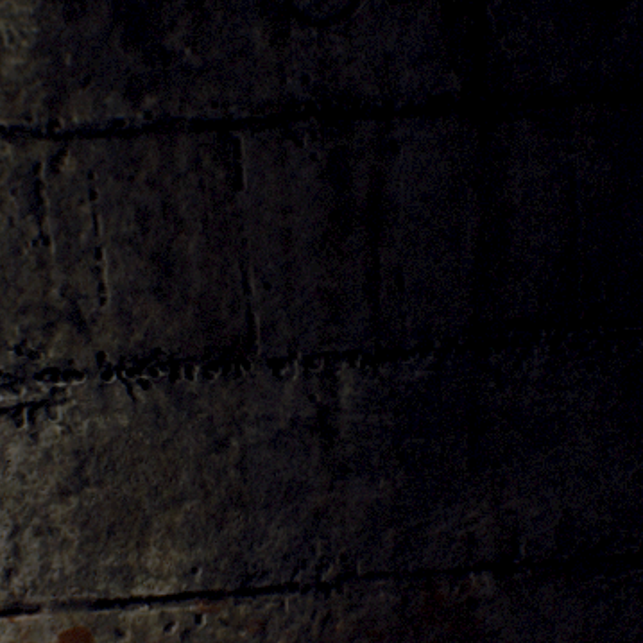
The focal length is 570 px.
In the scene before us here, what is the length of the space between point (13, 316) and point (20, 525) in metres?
0.30

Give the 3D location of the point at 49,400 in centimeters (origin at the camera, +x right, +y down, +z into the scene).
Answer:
(-39, 11, 79)

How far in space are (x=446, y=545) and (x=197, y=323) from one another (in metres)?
0.49

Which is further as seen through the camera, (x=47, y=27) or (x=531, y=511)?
(x=531, y=511)

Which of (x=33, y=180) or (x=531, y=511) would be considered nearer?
(x=33, y=180)

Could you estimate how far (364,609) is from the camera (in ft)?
2.67

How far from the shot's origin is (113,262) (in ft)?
2.62

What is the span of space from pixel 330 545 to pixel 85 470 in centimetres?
37

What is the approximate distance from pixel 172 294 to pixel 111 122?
0.24 metres

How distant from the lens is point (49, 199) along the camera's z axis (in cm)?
79

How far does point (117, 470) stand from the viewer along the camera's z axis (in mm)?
792

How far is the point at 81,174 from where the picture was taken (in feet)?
2.60

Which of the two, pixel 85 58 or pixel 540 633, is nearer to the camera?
pixel 85 58

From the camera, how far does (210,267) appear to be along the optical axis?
0.81 metres

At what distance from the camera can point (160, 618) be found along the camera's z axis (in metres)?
0.79

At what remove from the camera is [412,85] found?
2.70ft

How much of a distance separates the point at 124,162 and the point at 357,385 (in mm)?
450

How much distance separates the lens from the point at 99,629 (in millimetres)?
781

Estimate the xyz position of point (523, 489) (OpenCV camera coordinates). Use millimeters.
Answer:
(295, 250, 840)

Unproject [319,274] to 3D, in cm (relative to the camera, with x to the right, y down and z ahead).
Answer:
(0, -6, 82)

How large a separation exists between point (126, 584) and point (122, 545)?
0.19 feet
